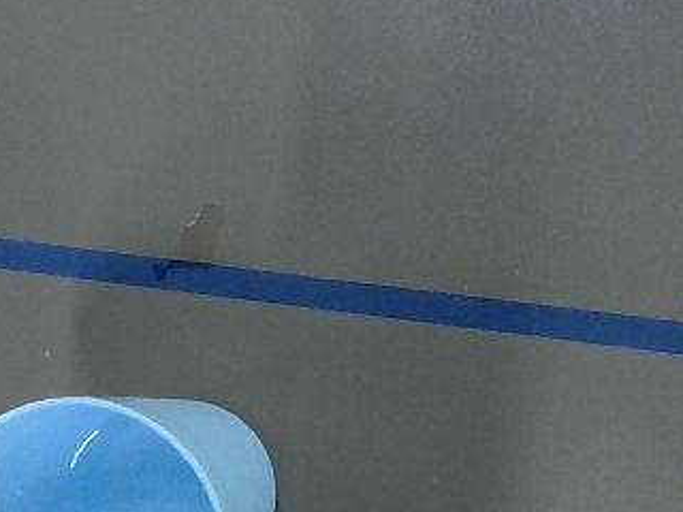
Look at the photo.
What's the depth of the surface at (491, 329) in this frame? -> 11.9 in.
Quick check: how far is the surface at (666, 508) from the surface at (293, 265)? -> 5.4 in.
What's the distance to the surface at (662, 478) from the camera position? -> 11.5 in.
